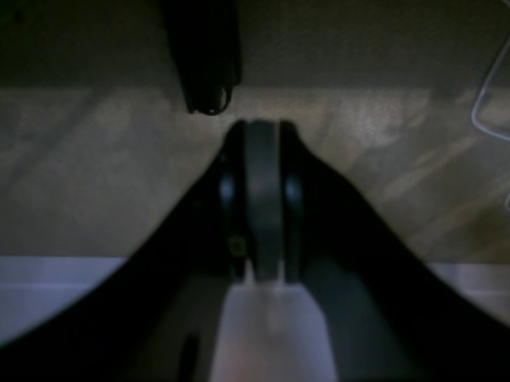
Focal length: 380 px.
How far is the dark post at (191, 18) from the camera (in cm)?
57.5
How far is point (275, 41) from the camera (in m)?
0.635
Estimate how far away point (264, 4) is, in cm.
59.4
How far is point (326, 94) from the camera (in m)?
0.711
